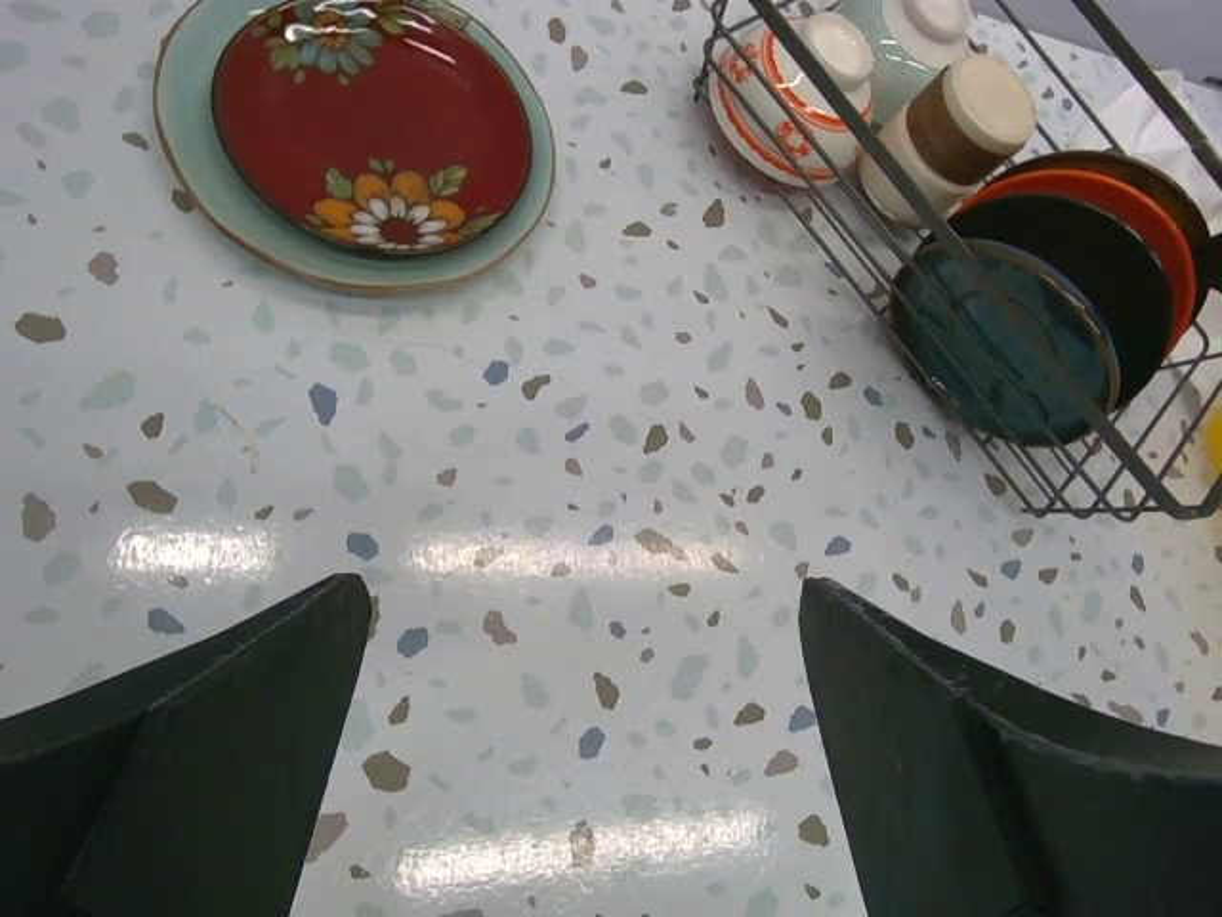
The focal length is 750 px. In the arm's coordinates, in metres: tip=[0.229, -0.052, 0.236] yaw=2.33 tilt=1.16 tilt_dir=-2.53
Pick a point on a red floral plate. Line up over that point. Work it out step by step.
Red floral plate: at (363, 115)
Where the gripper would land: (446, 648)
Gap right in the image ≈ -0.064 m
Gap up in the image ≈ 0.274 m
Image right, in the arm's axes = (cos(yaw), sin(yaw)) = (cos(2.33), sin(2.33)) = (-0.688, 0.725)
Image up, in the arm's axes = (-sin(yaw), cos(yaw)) = (-0.725, -0.688)
Move = gap right × image right + gap up × image up = -0.064 × (-0.688, 0.725) + 0.274 × (-0.725, -0.688) = (-0.155, -0.235) m
Target = tip + move = (0.229, -0.052) + (-0.155, -0.235) = (0.074, -0.287) m
Length of the move = √((-0.155)² + (-0.235)²) = 0.282 m
Lined up already (within 0.02 m)? 0.282 ≥ 0.02, so no
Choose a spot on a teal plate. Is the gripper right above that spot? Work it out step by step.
Teal plate: at (197, 39)
Where the gripper would land: (446, 648)
Gap right in the image ≈ -0.146 m
Gap up in the image ≈ 0.295 m
Image right, in the arm's axes = (cos(yaw), sin(yaw)) = (cos(2.33), sin(2.33)) = (-0.688, 0.725)
Image up, in the arm's axes = (-sin(yaw), cos(yaw)) = (-0.725, -0.688)
Move = gap right × image right + gap up × image up = -0.146 × (-0.688, 0.725) + 0.295 × (-0.725, -0.688) = (-0.113, -0.309) m
Target = tip + move = (0.229, -0.052) + (-0.113, -0.309) = (0.116, -0.361) m
Length of the move = √((-0.113)² + (-0.309)²) = 0.329 m
Lined up (within 0.02 m)? 0.329 ≥ 0.02, so no
